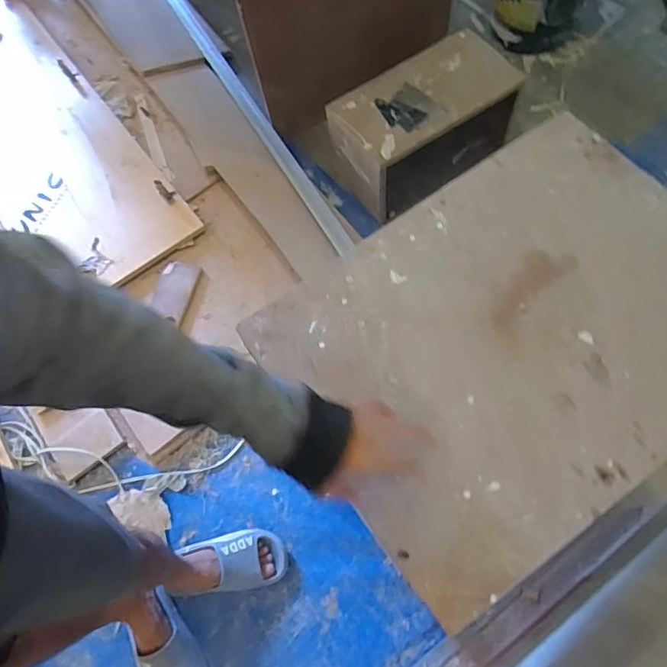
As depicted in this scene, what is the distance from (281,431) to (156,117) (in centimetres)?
142.3

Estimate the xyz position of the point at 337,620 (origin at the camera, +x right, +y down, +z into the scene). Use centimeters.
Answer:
(0.9, 60.5, 108.7)

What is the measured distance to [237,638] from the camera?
109.9 cm

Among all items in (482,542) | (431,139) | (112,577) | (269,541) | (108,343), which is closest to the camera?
(108,343)

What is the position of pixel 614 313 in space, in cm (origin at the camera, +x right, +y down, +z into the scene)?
(36.4, -2.6, 66.6)

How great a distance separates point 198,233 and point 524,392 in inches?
41.86

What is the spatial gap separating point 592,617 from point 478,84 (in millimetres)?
1199

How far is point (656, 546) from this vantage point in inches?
35.54

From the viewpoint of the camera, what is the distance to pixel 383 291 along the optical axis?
2.330ft

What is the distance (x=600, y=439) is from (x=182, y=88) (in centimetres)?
157.5

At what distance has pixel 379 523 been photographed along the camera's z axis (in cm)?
59.4

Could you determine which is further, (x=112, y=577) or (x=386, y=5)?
(x=386, y=5)

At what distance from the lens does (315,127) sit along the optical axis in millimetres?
1629

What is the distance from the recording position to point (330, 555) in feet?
3.708

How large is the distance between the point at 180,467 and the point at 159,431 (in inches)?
3.93

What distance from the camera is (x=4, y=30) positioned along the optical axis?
1.795m

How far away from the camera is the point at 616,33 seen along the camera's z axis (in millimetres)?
1630

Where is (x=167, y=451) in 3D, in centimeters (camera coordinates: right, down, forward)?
(-40.1, 28.5, 124.3)

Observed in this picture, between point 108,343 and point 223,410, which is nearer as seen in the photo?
point 108,343

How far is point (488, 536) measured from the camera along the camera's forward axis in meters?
0.582

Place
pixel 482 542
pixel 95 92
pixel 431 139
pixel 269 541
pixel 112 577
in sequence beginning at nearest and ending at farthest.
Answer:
pixel 482 542 → pixel 112 577 → pixel 269 541 → pixel 431 139 → pixel 95 92

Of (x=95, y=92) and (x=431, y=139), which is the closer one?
(x=431, y=139)

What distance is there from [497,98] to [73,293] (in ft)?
4.109
